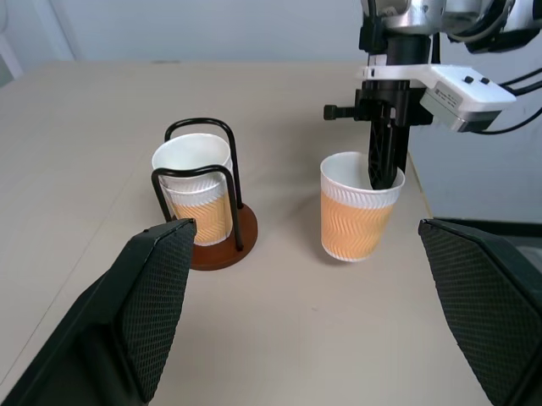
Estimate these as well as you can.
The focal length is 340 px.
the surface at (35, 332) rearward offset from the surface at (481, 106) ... 3.4 inches
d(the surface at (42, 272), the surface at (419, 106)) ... 15.4 inches
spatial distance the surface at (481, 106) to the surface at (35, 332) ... 15.7 inches
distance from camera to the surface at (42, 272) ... 13.4 inches
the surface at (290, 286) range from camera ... 12.3 inches
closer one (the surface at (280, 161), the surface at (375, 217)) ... the surface at (375, 217)
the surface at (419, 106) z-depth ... 10.2 inches
